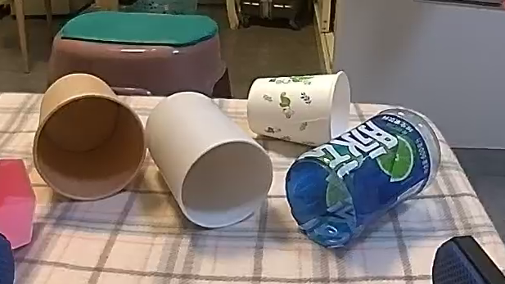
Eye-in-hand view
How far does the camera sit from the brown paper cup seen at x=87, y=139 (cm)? Close to 44.9 cm.
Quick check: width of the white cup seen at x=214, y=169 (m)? I'd put it at 0.065 m.
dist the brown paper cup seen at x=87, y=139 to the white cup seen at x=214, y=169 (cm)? Roughly 15.0 cm in a straight line.
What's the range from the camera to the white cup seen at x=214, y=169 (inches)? I'd say 14.1 in.
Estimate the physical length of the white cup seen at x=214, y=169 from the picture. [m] I'd say 0.110 m.
